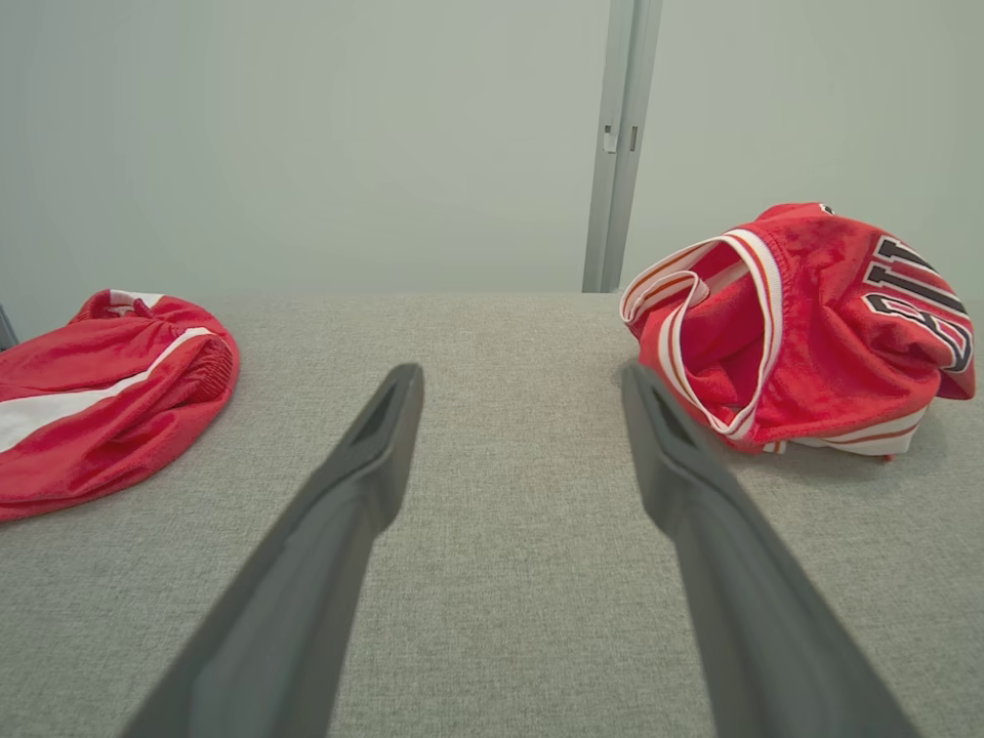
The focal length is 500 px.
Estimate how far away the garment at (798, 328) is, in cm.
26.7
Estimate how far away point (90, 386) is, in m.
0.312
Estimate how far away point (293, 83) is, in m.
0.672
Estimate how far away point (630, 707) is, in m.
0.188
